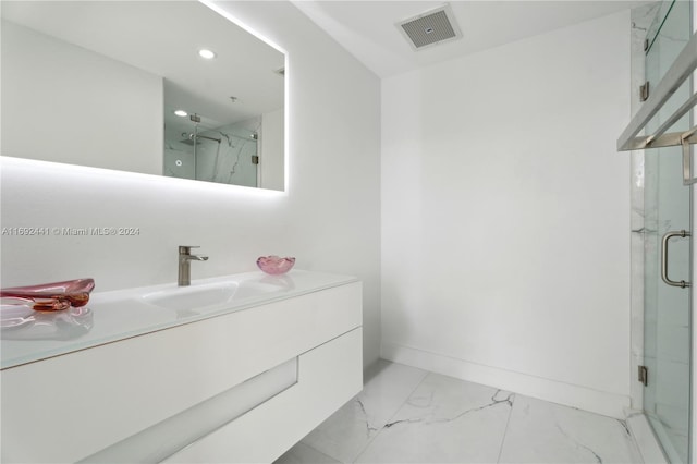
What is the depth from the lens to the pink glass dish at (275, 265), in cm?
147.8
